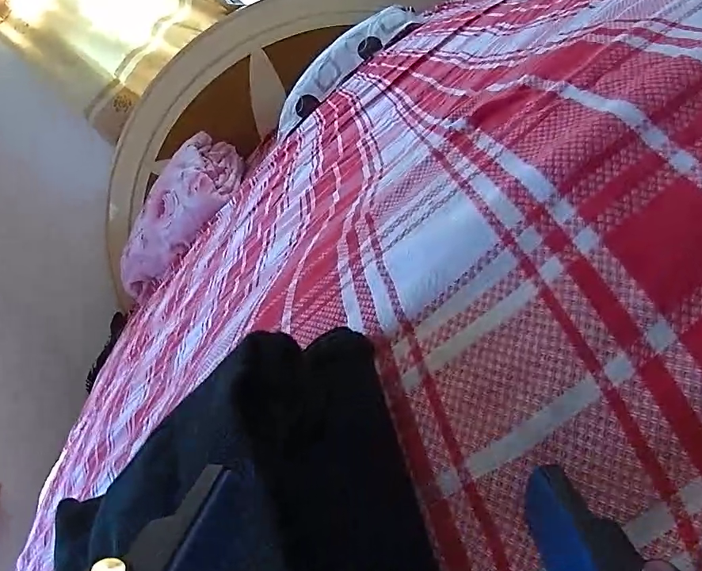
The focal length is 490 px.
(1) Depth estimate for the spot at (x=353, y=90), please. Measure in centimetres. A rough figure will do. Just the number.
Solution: 116
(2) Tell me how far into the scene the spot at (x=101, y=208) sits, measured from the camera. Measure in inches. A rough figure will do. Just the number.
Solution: 75
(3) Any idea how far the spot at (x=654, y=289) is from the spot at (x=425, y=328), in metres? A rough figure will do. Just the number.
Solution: 0.08
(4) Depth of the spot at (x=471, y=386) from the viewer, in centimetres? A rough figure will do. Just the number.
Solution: 14
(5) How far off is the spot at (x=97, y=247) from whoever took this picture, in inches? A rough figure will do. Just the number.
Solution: 78
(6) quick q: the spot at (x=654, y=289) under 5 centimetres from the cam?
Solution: Nope
